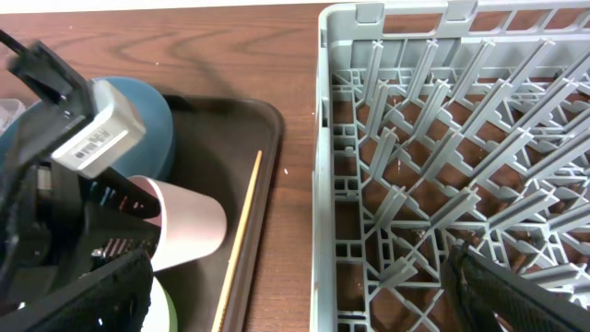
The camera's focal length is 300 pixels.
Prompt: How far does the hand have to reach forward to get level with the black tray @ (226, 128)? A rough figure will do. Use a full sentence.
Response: Measured along the approach axis, the fingertips are short of the black tray @ (226, 128) by 283 millimeters.

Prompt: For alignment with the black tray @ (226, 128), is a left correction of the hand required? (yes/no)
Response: Yes.

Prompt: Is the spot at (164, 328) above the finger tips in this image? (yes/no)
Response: No.

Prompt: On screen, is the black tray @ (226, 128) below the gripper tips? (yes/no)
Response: No.

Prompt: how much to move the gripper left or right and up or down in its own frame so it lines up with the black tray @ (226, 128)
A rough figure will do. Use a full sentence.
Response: The sideways and vertical offset from the gripper's axis to the black tray @ (226, 128) is 83 millimeters to the left and 42 millimeters down.

